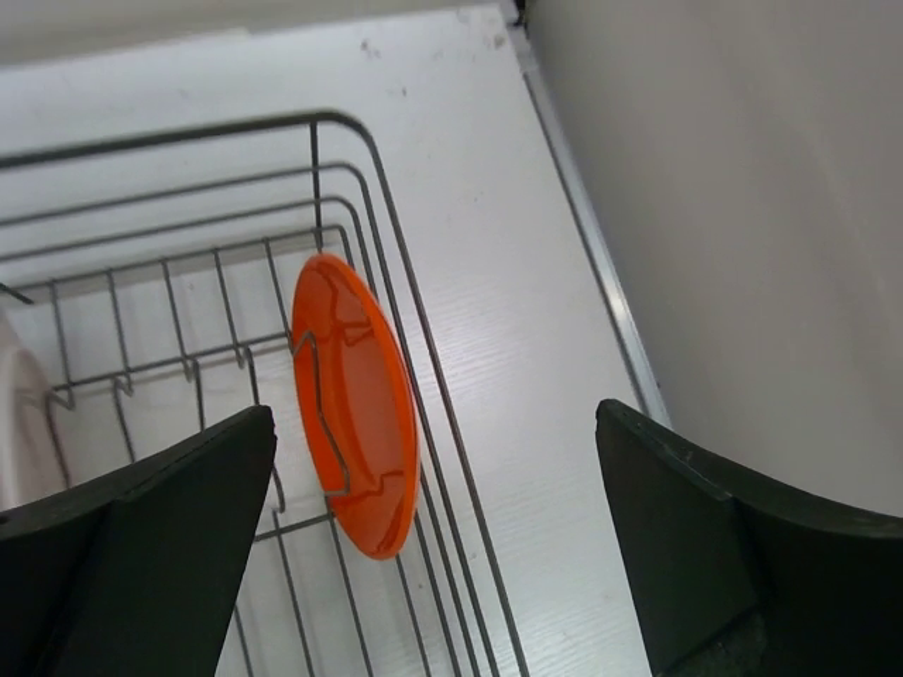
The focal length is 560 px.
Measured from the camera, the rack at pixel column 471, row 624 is 13.2 in away.
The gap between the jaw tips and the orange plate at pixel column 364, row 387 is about 4.0 in.
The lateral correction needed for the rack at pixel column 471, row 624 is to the right.
